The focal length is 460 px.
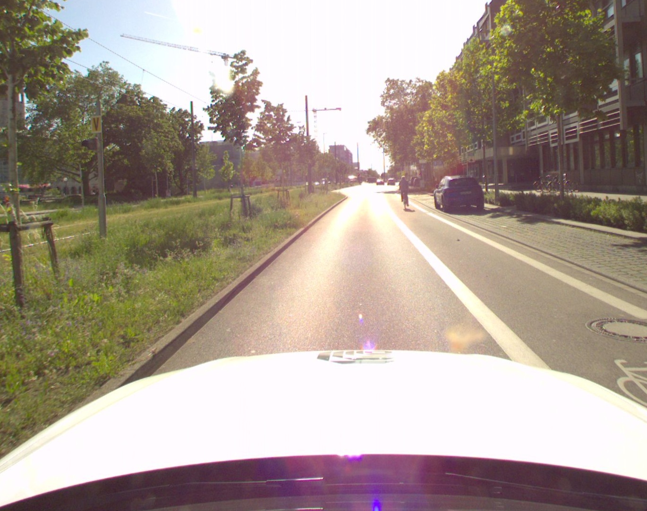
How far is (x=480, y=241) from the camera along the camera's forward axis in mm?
11347

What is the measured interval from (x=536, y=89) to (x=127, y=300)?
1345 centimetres

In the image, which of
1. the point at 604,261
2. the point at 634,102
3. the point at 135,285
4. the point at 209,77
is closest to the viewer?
the point at 135,285

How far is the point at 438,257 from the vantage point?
30.4 feet

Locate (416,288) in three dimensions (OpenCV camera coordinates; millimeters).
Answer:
(1339, 443, 6657)

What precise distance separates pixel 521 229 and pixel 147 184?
202ft

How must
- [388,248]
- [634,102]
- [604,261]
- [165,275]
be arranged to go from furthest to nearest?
[634,102] > [388,248] > [604,261] > [165,275]

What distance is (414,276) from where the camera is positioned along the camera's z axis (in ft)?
24.9

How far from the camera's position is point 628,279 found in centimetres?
670

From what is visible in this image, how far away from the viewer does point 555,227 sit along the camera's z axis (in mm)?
13550

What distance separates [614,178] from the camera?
23916mm

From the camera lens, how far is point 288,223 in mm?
14945

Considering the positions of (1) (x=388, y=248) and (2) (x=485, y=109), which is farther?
(2) (x=485, y=109)

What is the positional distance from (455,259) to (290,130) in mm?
18696

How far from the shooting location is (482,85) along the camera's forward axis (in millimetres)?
23814

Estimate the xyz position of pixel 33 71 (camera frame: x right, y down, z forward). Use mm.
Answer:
(-3415, -2141, 5323)

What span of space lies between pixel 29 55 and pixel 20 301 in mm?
2953

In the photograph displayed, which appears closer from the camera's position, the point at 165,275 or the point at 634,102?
the point at 165,275

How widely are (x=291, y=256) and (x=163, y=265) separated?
2840 millimetres

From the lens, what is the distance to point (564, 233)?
1145 cm

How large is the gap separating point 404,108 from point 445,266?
69.0 metres

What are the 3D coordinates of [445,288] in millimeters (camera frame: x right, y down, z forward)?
(1781, 458, 6746)

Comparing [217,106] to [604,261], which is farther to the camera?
[217,106]
